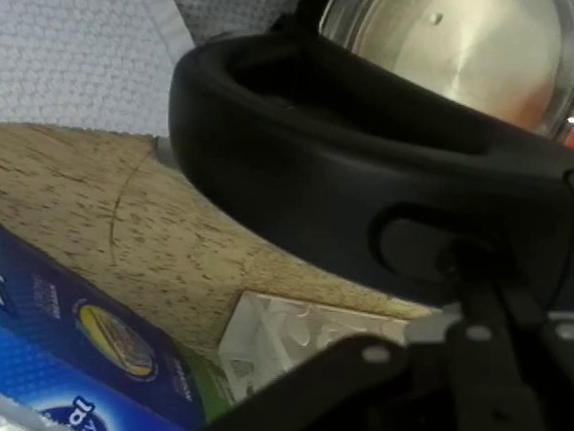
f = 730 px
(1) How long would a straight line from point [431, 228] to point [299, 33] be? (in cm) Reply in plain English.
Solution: Roughly 13.0 centimetres in a straight line.
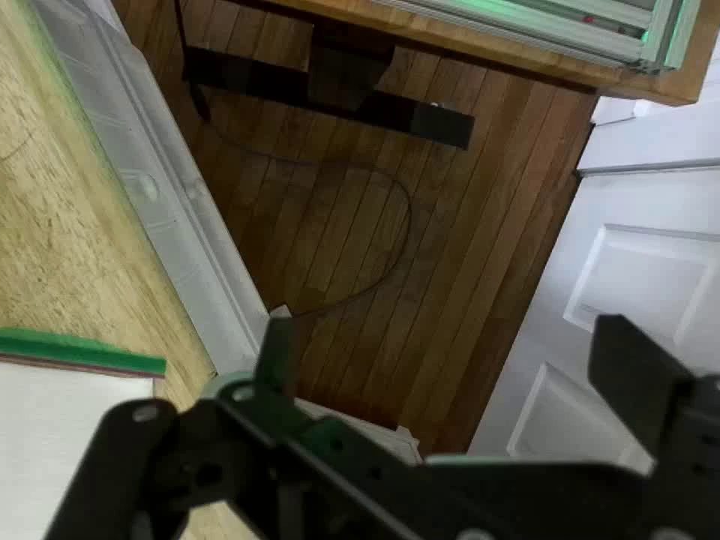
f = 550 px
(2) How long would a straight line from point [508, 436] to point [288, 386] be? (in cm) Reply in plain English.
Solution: Roughly 121.0 centimetres in a straight line.
